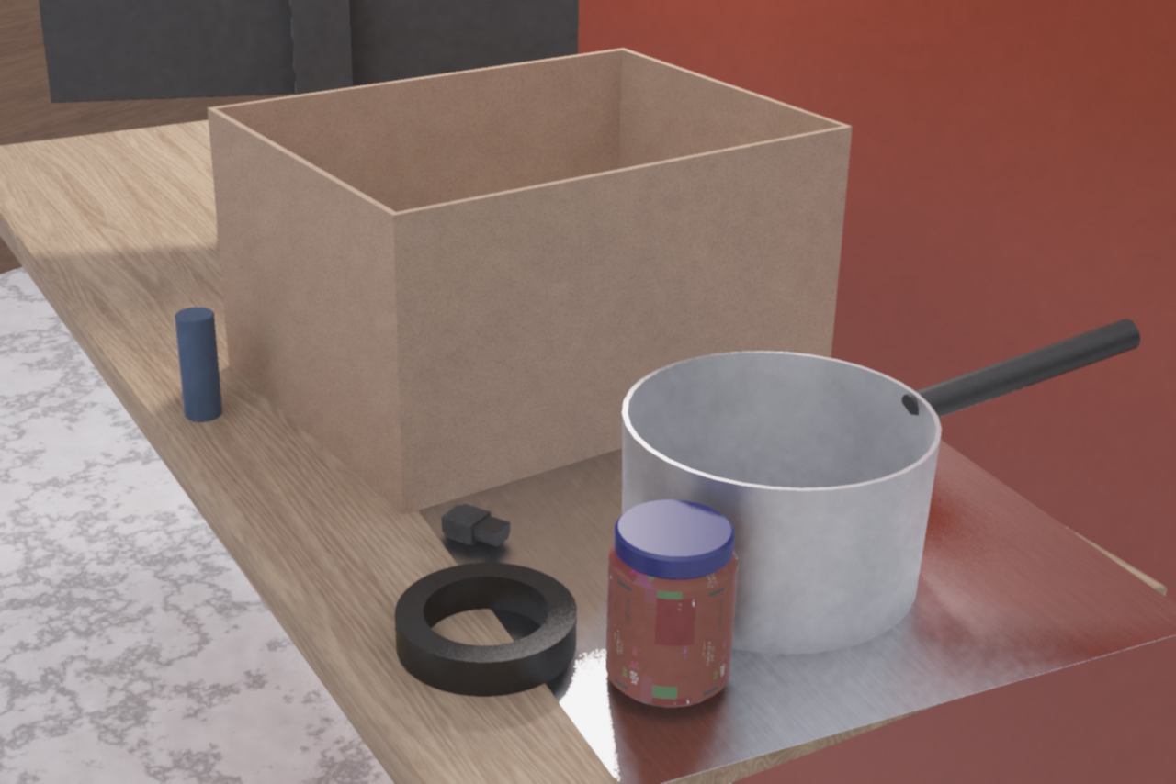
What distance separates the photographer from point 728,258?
121.3 cm

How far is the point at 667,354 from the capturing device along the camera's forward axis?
1213 mm

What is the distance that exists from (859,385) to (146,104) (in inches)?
125.65

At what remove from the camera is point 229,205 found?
125.9 centimetres

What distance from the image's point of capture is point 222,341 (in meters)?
1.389

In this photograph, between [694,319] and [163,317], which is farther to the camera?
[163,317]

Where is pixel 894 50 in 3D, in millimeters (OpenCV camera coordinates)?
(295, -328, 1545)

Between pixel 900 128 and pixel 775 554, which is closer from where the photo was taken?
pixel 775 554

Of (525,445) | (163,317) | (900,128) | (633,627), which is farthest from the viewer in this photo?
(900,128)

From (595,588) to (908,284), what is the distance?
2.228ft

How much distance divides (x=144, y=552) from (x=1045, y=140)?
5.624 feet

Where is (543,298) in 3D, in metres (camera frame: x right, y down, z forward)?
(-0.031, -0.065, 1.124)

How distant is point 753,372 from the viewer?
110.8cm

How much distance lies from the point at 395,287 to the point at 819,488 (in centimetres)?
31.3

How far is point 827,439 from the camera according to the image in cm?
111.7

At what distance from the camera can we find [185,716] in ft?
7.265

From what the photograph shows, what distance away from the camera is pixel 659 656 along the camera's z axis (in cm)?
90.5
